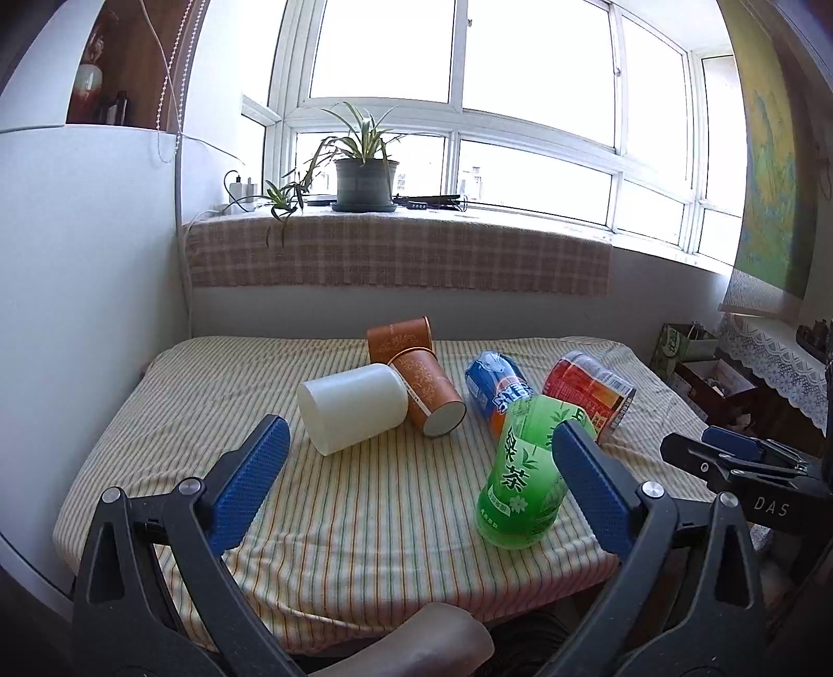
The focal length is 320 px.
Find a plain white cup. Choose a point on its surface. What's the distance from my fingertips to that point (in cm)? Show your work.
Where the fingertips would meet: pixel (417, 413), depth ≈ 13.1 cm
Plain white cup: pixel (345, 408), depth ≈ 27.3 cm
Forward = object depth − fingertip depth = 27.3 − 13.1 = 14.2 cm
Right of the fingertips ≈ -6.4 cm
Down from the fingertips ≈ 3.4 cm
Straight-line distance = √(forward² + right² + down²) = √(14.2² + (-6.4)² + 3.4²) = 15.9 cm
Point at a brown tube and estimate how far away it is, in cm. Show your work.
Pixel: (386, 341)
Opposite edges: (368, 348), (430, 334)
Apparent span = √((430 − 368)² + (348 − 334)²) = 64 px
Actual span ≈ 8.5 cm
Distance = focal length × actual span ÷ apparent span = 320 × 8.5 ÷ 64 = 42.5 cm
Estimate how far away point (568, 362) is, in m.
0.34
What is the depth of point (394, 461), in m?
0.29
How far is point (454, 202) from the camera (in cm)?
91.3
